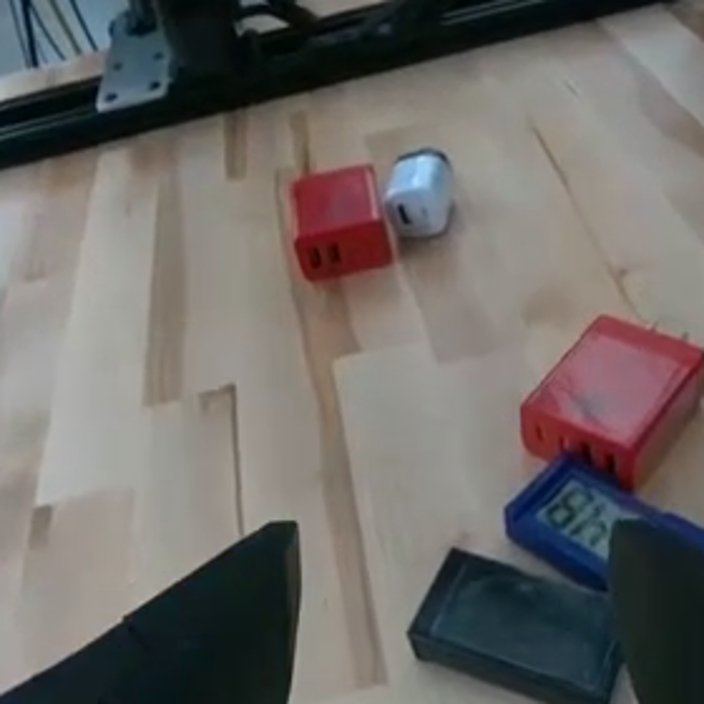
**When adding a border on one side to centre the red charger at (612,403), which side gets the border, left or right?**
Right.

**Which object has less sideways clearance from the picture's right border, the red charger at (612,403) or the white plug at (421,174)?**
The red charger.

